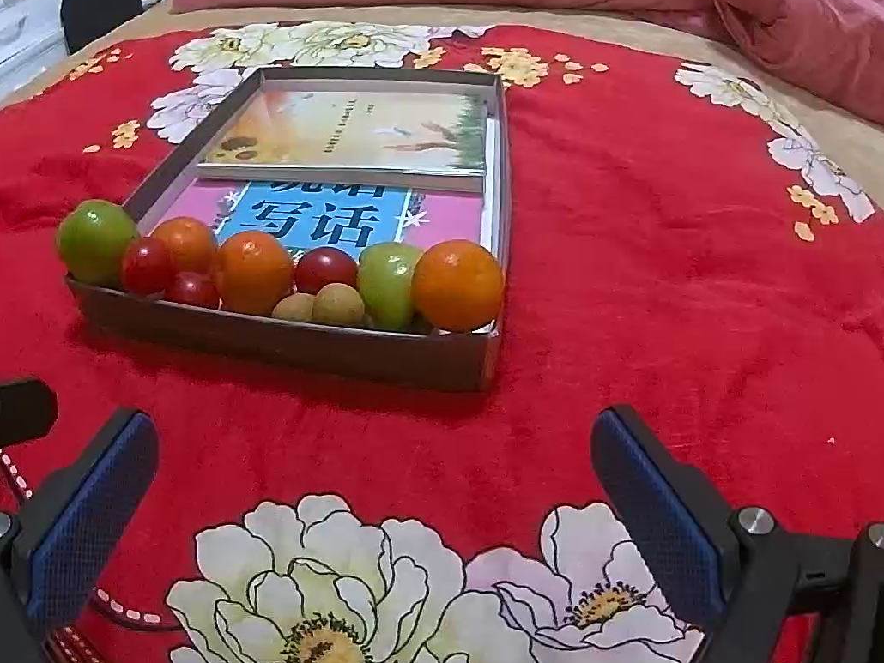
Q: How wide does the hand have to open to take the orange at (457,279)?
Options: 2.5 cm | 3.6 cm | 5.4 cm | 8.0 cm
A: 3.6 cm
Q: What's the distance from my viewpoint to the pink quilt at (762,0)?
Options: 45.9 cm | 18.9 cm | 29.4 cm | 71.6 cm
A: 45.9 cm
Q: Estimate the distance from the camera to the orange at (457,279).
Options: 12.2 cm | 20.1 cm
A: 20.1 cm
Q: Next, the distance between the green apple at (94,232) and the orange at (457,279).
Options: 8.2 cm | 3.9 cm | 17.4 cm
A: 17.4 cm
Q: Depth reading at the green apple at (94,232)?
Options: 23.3 cm | 14.7 cm
A: 23.3 cm
